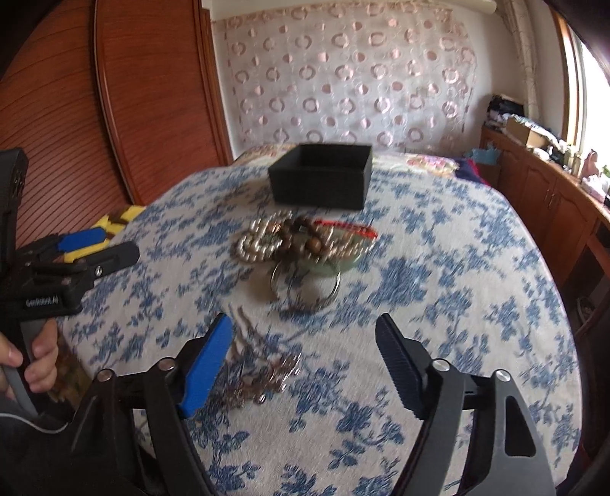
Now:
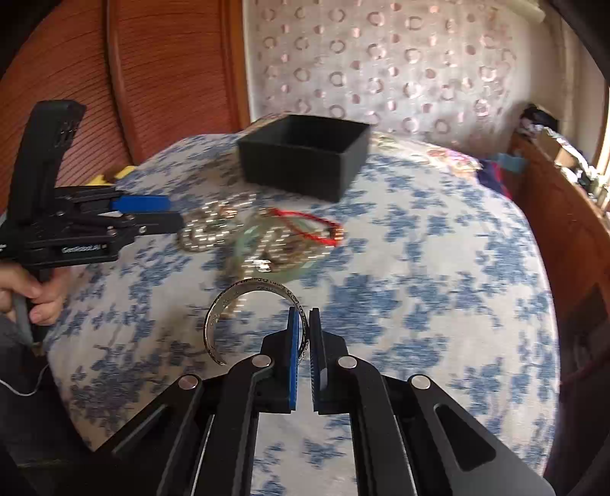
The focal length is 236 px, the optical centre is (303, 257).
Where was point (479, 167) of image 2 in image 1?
[457, 166]
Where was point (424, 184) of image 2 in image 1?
[421, 188]
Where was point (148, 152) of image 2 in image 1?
[146, 192]
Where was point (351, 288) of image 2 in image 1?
[394, 268]
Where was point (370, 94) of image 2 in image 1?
[344, 115]
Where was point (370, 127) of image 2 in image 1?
[372, 147]
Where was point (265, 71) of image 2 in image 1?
[241, 106]
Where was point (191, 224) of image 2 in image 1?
[244, 241]
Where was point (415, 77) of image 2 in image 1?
[383, 92]
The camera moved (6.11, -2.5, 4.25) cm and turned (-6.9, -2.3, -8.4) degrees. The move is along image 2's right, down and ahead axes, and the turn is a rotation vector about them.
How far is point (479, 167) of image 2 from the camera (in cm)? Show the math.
Match in image 1: (457, 166)
Lens distortion: too large to triangulate
Depth by eye ≈ 96.0 cm
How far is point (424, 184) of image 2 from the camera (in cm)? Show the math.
Match in image 1: (421, 188)
Lens distortion: too large to triangulate
Depth by eye ≈ 27.1 cm
